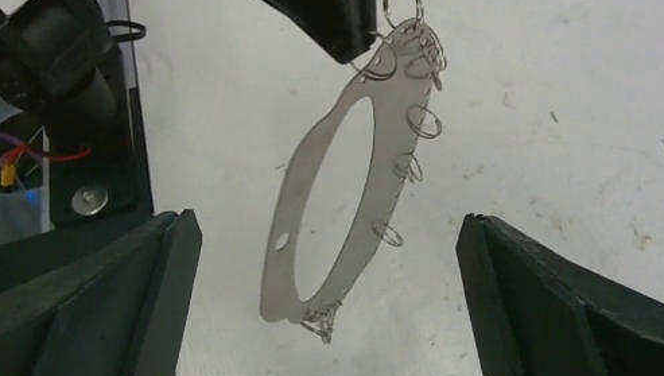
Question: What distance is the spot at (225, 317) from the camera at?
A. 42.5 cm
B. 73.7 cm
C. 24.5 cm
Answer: A

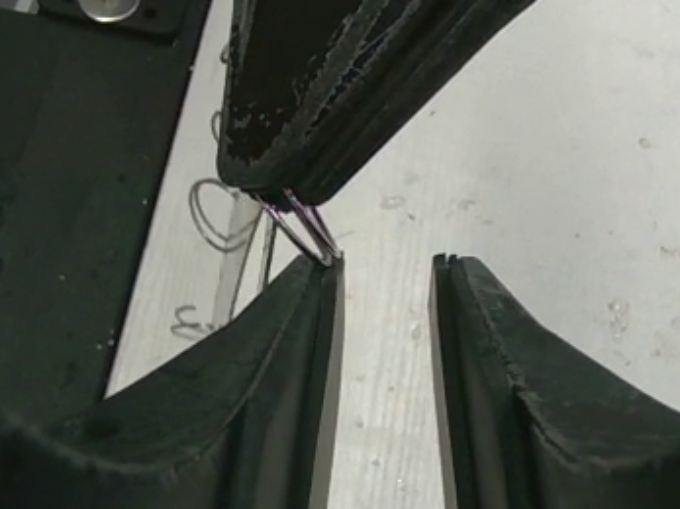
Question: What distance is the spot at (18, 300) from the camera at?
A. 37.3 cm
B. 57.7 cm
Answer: A

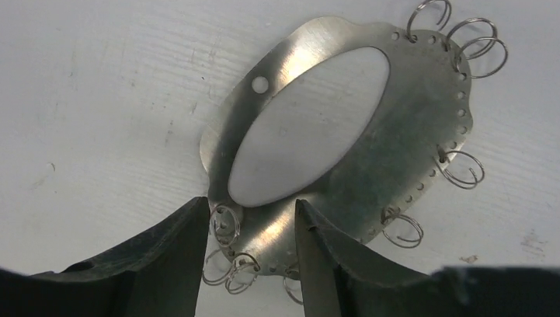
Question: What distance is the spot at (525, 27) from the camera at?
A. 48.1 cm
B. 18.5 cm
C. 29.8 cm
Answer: B

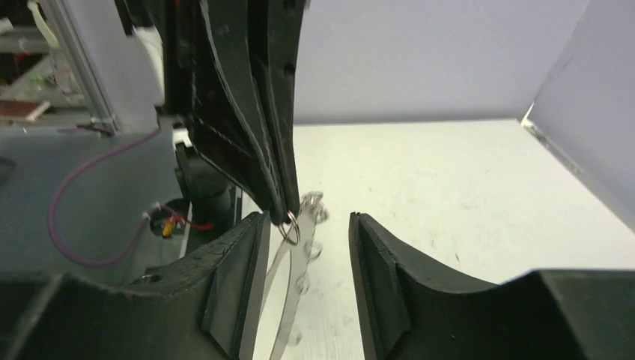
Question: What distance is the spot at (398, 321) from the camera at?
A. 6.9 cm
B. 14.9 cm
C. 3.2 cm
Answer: A

